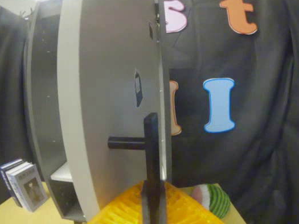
What depth does the camera see the point at (207, 15) at? Reply in plain English.
The camera is 70cm from the point at (207, 15).
How far is the point at (206, 3) from where the picture was taken? Reply in plain English.
I'd estimate 69cm.
How far off is the point at (90, 198) from whoever took this picture? Reply in plain English.
Roughly 10cm.
